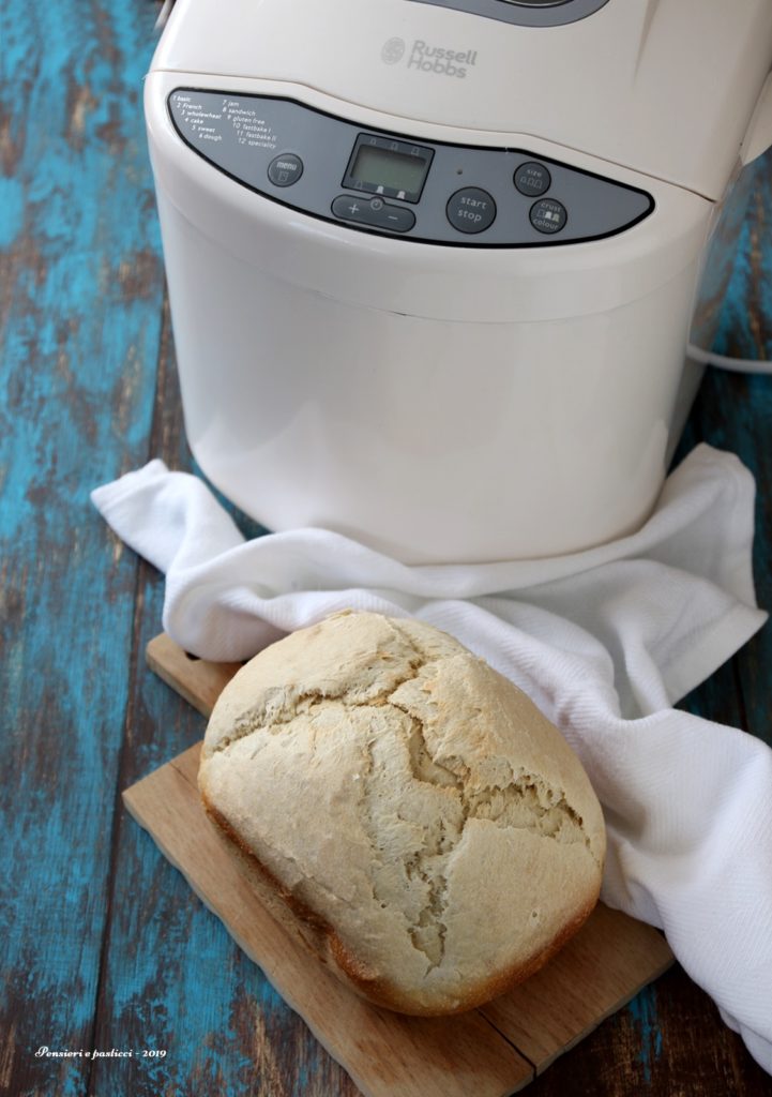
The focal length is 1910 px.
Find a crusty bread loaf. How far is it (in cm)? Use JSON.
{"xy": [403, 811], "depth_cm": 80.2}
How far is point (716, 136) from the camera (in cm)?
84.8
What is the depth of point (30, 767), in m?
0.953
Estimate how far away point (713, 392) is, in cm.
114.5
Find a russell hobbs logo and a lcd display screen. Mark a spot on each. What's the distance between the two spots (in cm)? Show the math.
Russell hobbs logo: at (429, 57), depth ~ 85.9 cm
Lcd display screen: at (389, 167), depth ~ 84.8 cm
Difference in the image plane ~ 5.5 cm
Depth difference = 85.9 - 84.8 = 1.1 cm
Distance = sqrt(difference in the image plane**2 + depth difference**2) = sqrt(5.5**2 + 1.1**2) = 5.6 cm
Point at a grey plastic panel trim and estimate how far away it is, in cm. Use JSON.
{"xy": [450, 169], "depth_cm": 84.4}
